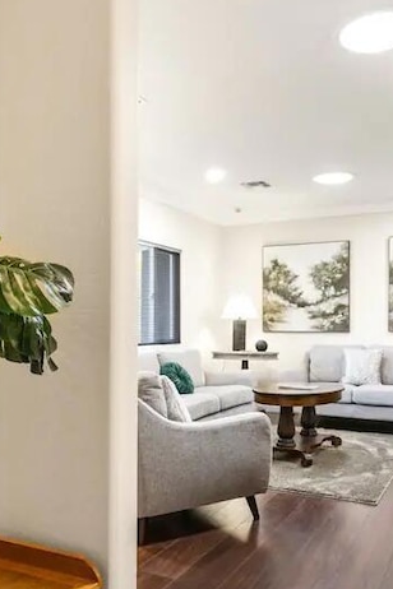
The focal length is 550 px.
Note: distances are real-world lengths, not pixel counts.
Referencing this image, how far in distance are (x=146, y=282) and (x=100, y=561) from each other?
15.6ft

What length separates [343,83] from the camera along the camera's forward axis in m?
3.50

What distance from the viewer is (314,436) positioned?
5.09m

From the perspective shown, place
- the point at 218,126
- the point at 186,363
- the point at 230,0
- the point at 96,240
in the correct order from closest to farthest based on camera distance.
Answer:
the point at 96,240 → the point at 230,0 → the point at 218,126 → the point at 186,363

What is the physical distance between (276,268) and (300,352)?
1.17 metres

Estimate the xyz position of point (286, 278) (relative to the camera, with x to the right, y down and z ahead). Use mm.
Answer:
(1200, -191, 7295)

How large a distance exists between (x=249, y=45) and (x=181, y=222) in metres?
3.80

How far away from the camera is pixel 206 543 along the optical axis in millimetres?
2890

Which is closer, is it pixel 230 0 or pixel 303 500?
pixel 230 0

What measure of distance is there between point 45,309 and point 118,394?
501 millimetres

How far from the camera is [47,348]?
112cm

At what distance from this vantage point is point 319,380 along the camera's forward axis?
6.69 metres

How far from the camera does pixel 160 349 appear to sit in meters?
5.97

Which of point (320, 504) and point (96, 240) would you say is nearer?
point (96, 240)

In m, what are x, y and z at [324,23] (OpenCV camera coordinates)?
(0.64, -1.35, 2.83)

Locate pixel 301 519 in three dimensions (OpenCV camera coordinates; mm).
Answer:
(641, 1378, 3246)

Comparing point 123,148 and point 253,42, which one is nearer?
point 123,148

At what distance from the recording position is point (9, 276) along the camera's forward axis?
107 cm

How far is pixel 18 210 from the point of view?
165cm

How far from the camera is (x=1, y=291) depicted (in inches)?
41.1

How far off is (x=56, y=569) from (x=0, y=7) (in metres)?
1.68

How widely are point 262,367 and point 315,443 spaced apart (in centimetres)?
237

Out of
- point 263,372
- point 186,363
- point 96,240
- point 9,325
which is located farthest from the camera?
point 263,372
